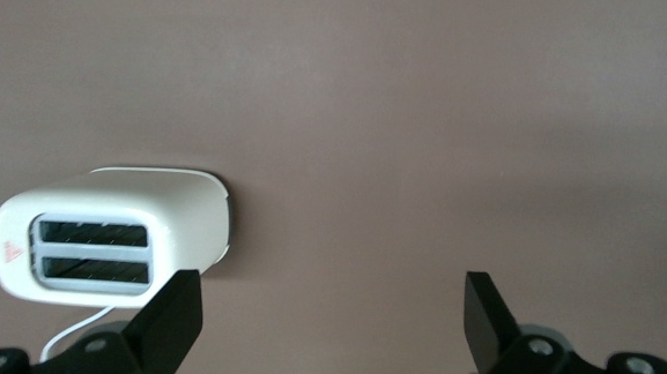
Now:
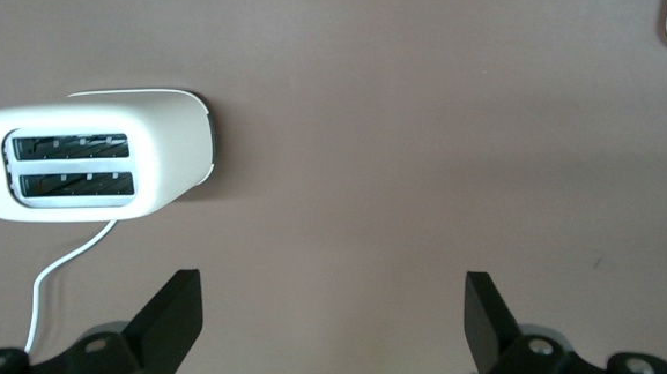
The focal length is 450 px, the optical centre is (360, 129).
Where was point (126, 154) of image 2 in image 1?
[144, 243]
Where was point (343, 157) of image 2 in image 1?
[356, 248]
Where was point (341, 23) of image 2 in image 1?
[362, 118]
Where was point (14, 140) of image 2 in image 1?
[41, 222]
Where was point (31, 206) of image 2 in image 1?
[51, 287]
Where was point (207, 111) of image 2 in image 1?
[226, 194]
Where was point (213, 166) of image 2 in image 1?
[228, 248]
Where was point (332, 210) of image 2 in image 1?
[341, 300]
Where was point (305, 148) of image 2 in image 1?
[319, 236]
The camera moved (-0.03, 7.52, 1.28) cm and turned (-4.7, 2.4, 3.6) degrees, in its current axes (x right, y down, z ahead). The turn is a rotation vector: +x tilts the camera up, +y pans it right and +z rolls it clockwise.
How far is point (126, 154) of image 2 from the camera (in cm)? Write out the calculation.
Same point in image 1: (144, 243)
Lens distortion: small
With the camera's turn undone = (144, 243) rotated by (4.7, -2.4, -3.6) degrees = (131, 220)
Shift in y = 220 − 154 = 66 px
Pixels from centre = 220 − 129 = 91 px
Depth = (focal length × move down − pixels from centre × move ahead) ÷ shift = (450 × 7.52 − 91 × 1.28) ÷ 66 = (3384 − 116.48) ÷ 66 = 3267.52 ÷ 66 = 49.5 cm
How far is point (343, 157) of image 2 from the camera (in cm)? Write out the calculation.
Same point in image 1: (356, 248)
Lens distortion: small
With the camera's turn undone = (356, 248) rotated by (4.7, -2.4, -3.6) degrees = (344, 210)
Shift in y = 210 − 157 = 53 px
Pixels from centre = 210 − 129 = 81 px
Depth = (focal length × move down − pixels from centre × move ahead) ÷ shift = (450 × 7.52 − 81 × 1.28) ÷ 53 = (3384 − 103.68) ÷ 53 = 3280.32 ÷ 53 = 61.9 cm
